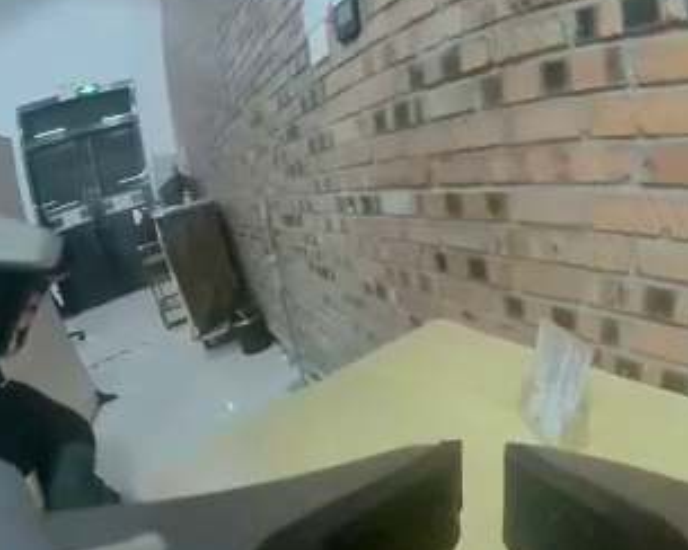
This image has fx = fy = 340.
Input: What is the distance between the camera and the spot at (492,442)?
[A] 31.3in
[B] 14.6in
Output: B
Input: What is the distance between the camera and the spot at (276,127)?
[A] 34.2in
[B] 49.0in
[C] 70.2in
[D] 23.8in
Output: B
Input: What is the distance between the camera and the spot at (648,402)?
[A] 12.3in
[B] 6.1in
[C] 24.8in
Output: A
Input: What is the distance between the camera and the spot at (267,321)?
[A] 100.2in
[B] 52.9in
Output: A
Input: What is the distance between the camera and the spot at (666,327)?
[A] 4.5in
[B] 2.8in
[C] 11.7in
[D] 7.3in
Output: C
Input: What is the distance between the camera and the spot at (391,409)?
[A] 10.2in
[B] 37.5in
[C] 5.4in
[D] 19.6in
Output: D
